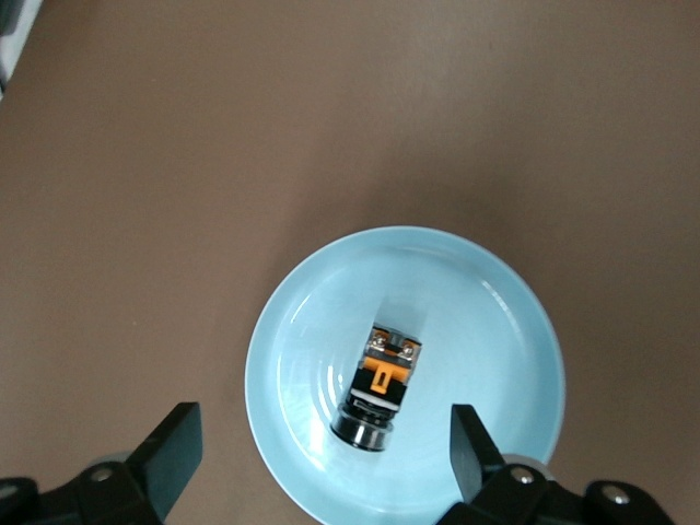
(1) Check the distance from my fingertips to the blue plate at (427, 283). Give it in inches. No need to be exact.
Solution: Approximately 5in.
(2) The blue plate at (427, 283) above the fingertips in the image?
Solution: Yes.
